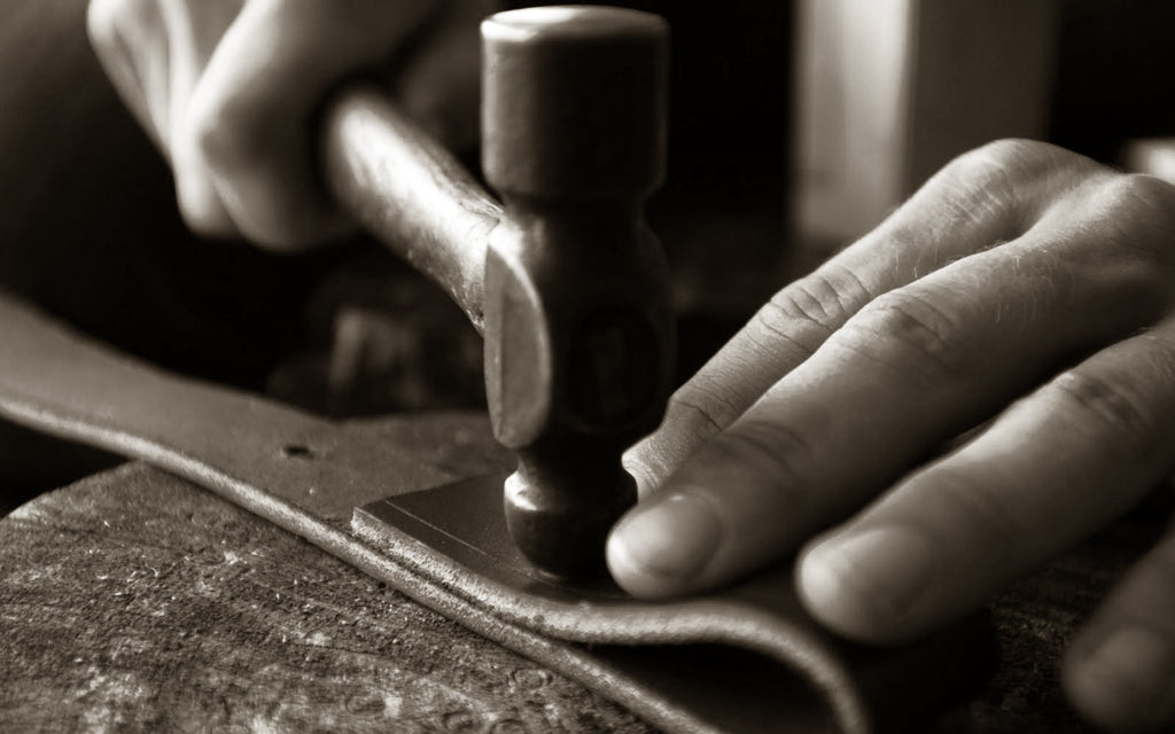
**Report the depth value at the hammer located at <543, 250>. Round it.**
The hammer located at <543, 250> lies at roughly 31 centimeters from the camera.

